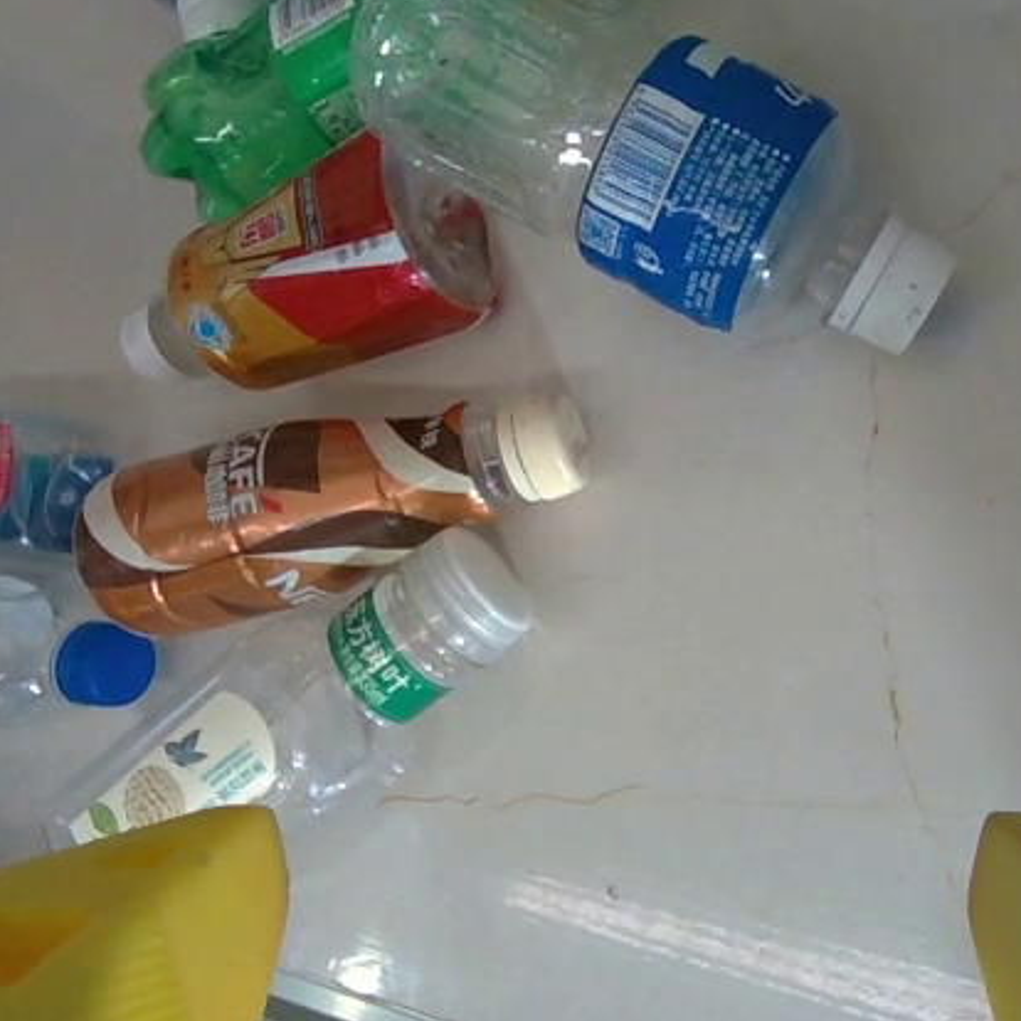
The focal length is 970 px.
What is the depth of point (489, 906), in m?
0.301
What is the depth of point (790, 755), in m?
0.267
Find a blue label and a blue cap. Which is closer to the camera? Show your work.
Blue label: pixel (711, 136), depth ~ 22.6 cm
Blue cap: pixel (104, 662), depth ~ 34.1 cm
Depths: 22.6 < 34.1
Closer: blue label
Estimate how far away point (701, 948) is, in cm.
27.1
